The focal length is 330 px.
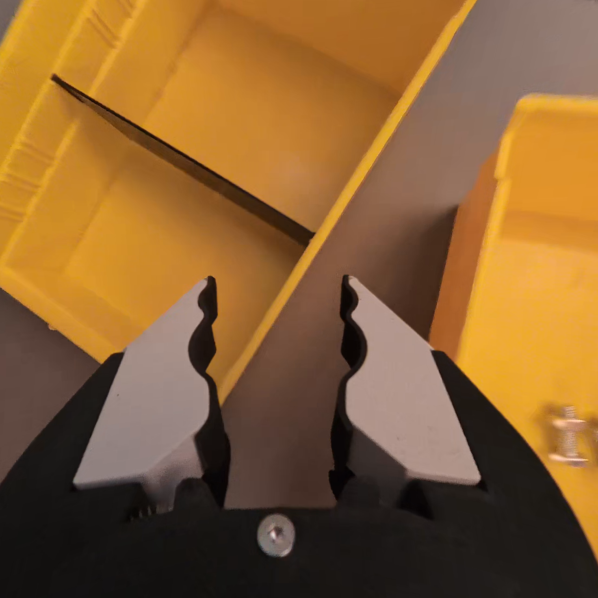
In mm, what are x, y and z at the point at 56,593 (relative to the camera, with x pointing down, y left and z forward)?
(40, 33, 41)

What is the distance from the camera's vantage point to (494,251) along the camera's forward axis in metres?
0.24

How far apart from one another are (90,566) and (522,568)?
6.4cm

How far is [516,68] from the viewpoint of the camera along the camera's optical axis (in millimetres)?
244

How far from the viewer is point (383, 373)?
3.31 inches

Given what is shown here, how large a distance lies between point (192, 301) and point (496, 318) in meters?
0.22

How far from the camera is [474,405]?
0.253ft

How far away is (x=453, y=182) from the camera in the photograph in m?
0.25

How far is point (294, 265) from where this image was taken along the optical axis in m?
0.26

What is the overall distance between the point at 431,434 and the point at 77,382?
1.015ft

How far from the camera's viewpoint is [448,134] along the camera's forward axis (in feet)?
0.81

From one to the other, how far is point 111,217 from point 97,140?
6.0 centimetres

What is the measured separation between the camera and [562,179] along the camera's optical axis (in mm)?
191

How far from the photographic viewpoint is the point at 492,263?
0.24 metres

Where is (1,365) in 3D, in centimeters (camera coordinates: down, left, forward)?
(6.2, 27.7, 28.7)

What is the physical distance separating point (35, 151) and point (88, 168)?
0.138 ft

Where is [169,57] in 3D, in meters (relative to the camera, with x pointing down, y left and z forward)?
(-0.195, 0.106, 0.265)
